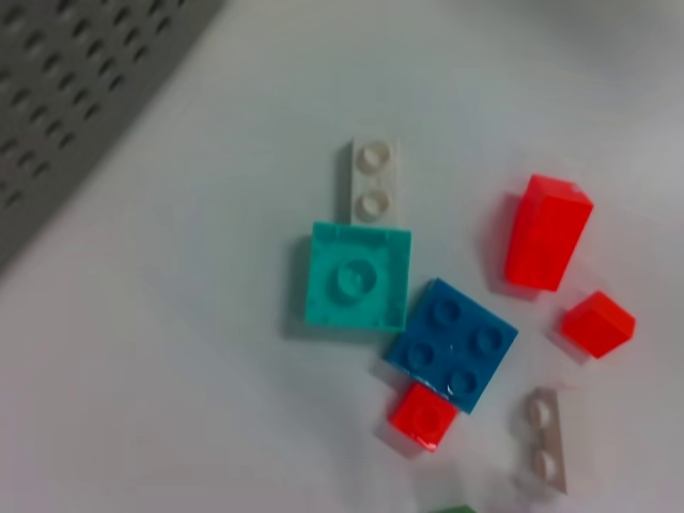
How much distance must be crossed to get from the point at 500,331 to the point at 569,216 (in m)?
0.041

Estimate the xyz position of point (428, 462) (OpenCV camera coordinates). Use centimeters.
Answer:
(3.0, 6.5, 21.1)

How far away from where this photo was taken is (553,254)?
0.207 m

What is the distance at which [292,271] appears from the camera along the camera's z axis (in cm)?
21.5

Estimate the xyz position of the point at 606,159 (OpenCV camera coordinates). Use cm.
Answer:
(9.3, -3.5, 22.6)

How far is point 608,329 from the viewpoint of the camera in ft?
0.673

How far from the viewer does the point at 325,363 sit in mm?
212

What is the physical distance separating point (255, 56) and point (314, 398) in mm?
116

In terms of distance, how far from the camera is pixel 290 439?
0.685 ft

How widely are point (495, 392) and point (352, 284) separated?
0.195 feet

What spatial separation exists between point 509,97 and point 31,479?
0.198 metres

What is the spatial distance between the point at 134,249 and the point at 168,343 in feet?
0.107

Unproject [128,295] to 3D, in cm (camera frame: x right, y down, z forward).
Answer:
(-6.6, 1.1, 21.0)

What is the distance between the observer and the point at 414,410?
0.205m

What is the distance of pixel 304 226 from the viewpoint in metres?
0.217

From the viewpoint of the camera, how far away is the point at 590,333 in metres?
0.209

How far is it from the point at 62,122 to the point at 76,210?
0.052 m

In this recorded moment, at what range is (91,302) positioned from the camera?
0.209 meters
